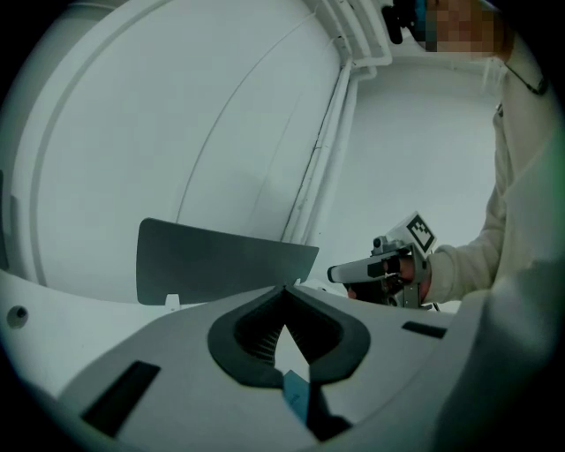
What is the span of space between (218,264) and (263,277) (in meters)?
0.22

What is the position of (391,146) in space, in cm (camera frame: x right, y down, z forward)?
(84.5, -60.0, 78.0)

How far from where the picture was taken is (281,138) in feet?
1.79

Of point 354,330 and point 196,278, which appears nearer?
point 354,330

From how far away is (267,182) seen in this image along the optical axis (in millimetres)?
565

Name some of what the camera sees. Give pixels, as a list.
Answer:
- blue cover (296,396)

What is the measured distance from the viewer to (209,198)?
0.40 meters

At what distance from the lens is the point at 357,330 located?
41mm

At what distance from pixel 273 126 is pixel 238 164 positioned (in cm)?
23.9

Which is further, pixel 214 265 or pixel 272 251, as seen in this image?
pixel 272 251

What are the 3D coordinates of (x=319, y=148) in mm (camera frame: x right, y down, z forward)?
(210, -432, 702)

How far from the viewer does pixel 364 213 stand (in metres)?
0.81

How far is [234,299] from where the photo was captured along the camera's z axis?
7.5 centimetres

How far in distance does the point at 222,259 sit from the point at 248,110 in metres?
0.53

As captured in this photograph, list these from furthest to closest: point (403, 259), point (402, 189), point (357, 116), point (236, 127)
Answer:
point (357, 116) > point (402, 189) > point (236, 127) > point (403, 259)

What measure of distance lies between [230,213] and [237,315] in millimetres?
461

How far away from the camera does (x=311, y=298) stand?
0.08m

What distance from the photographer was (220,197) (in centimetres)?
43.1
